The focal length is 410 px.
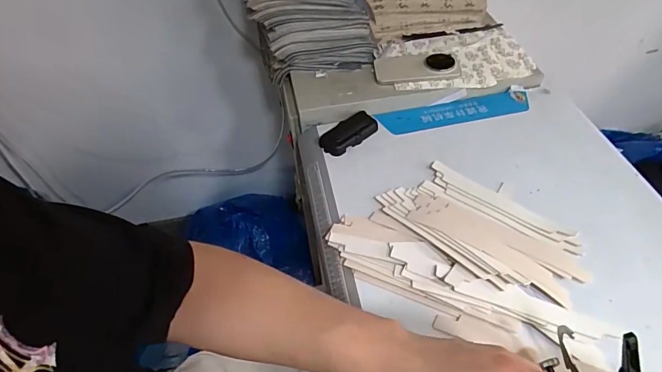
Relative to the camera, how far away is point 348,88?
0.740 meters

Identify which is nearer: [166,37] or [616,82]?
[166,37]

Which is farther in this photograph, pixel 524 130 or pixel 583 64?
pixel 583 64

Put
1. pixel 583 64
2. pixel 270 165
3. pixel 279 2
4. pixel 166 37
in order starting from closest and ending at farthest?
pixel 279 2 → pixel 166 37 → pixel 270 165 → pixel 583 64

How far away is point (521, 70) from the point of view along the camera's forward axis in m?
0.760

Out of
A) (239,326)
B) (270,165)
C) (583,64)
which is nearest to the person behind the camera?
(239,326)

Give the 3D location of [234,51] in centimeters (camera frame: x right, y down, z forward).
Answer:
(-22.3, -31.6, 96.9)

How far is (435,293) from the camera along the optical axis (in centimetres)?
51.1

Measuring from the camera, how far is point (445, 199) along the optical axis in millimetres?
606

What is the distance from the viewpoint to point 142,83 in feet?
3.483

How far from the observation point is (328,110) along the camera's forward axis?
73.2 centimetres

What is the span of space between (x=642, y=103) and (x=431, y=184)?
135.0 cm

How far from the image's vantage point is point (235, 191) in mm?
1307

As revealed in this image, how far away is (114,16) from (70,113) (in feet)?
1.063

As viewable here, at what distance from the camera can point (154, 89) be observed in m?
1.066

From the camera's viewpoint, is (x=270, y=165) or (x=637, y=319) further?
(x=270, y=165)

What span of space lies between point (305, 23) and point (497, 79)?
37.3cm

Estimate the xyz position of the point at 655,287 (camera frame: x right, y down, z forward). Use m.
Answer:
(0.413, 0.129, 0.495)

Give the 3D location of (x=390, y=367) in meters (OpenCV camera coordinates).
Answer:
(0.044, 0.134, 0.300)

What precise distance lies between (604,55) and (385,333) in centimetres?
146.5

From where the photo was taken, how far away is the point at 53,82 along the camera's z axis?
1.057 meters

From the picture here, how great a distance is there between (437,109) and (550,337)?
16.86 inches

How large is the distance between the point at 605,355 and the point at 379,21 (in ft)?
2.221
